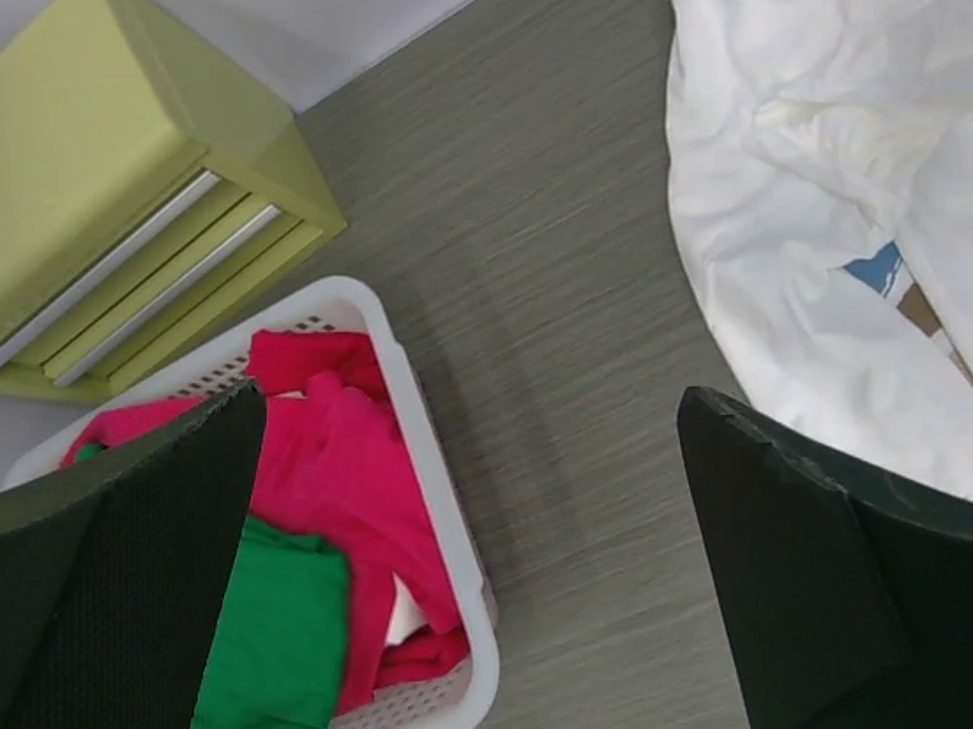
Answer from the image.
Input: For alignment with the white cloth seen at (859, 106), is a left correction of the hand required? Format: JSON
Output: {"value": false}
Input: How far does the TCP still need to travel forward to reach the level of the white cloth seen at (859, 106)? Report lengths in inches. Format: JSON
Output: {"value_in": 10.4}
